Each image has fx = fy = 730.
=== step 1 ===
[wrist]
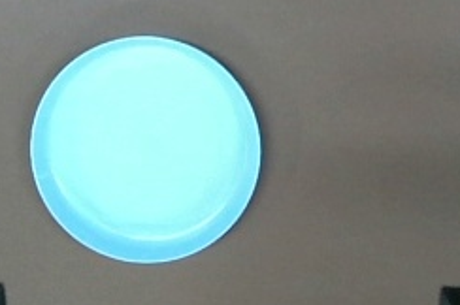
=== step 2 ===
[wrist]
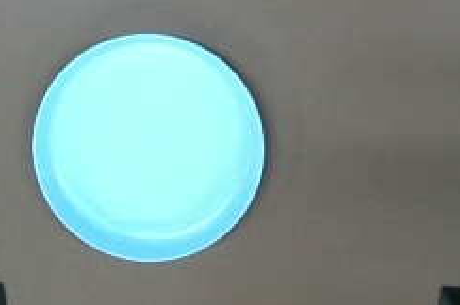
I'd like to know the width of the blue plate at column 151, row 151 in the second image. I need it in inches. around 7.4 inches
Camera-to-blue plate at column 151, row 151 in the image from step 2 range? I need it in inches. around 23.7 inches
